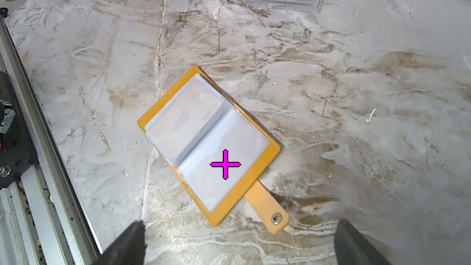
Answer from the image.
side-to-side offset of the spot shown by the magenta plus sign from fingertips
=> 0.5 in left
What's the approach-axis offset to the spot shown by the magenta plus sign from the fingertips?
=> Around 5.5 in
